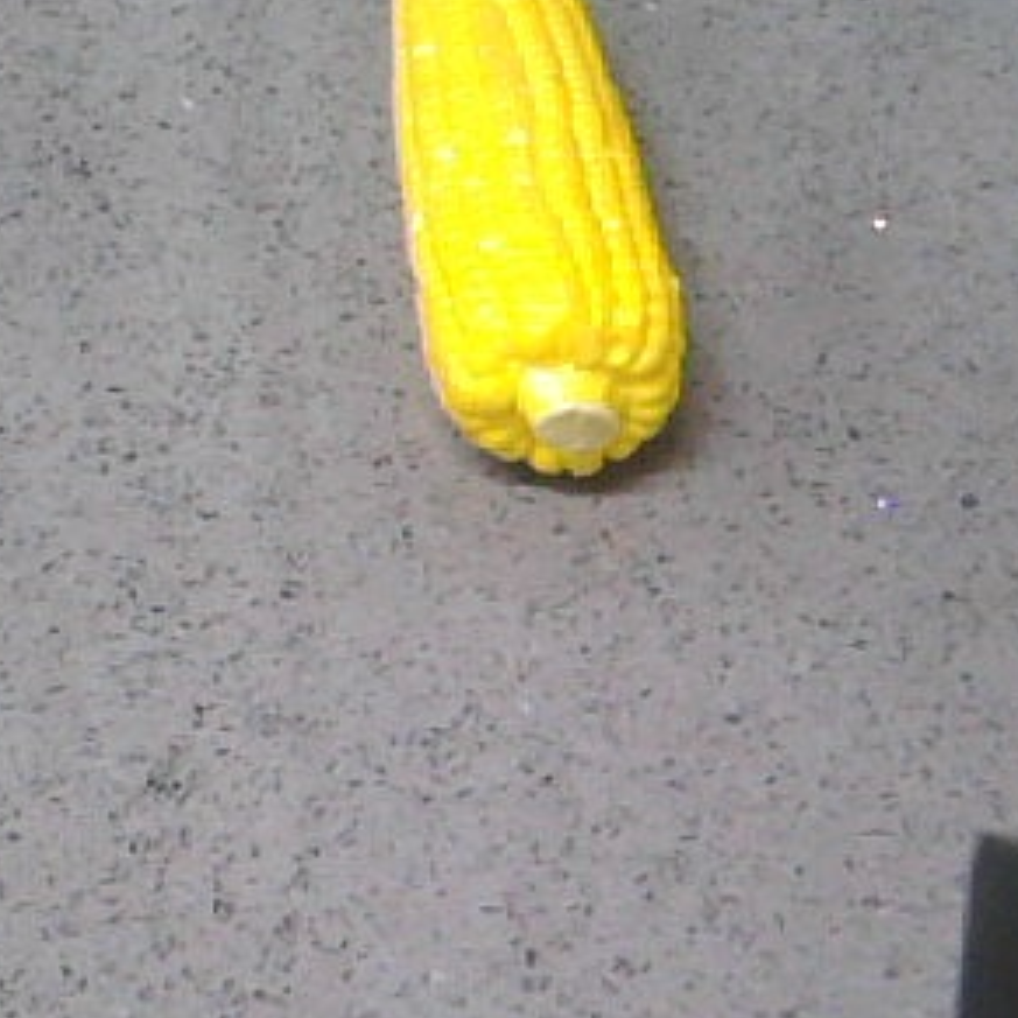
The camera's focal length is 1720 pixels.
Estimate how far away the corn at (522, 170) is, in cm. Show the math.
Physical size ≈ 4.8 cm
Edges: (403, 188), (639, 153)
Size in the image = √((639 − 403)² + (188 − 153)²) = 239 px
Distance = focal length × physical size ÷ size in the image = 1720 × 4.8 ÷ 239 = 34.5 cm
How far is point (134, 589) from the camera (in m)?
0.33
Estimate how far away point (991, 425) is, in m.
0.36
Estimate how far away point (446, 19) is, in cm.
36.9
